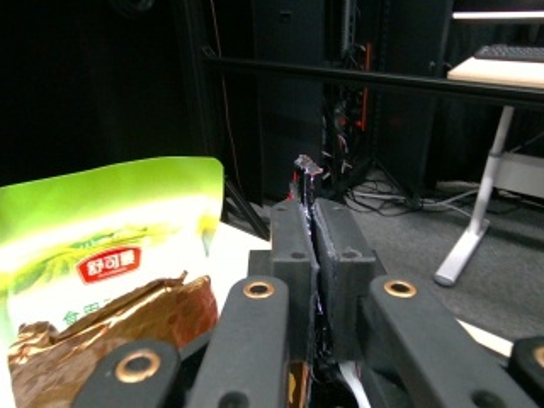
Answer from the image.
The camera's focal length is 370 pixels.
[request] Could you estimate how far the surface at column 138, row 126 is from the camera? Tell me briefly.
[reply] 1.31 meters or so.
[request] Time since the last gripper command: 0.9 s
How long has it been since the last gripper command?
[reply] 0.9 s
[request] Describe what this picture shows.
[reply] A dark gripper reaches over a pale surface beside a green and white bag and a shiny brown wrapper, with a desk leg, cables and dark equipment in the background.
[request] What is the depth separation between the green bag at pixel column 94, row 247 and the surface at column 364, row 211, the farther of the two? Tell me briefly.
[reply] Just about 1.58 meters.
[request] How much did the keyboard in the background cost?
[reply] I can't tell its price from the photo.
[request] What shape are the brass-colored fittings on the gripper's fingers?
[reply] They are round, like small rings.
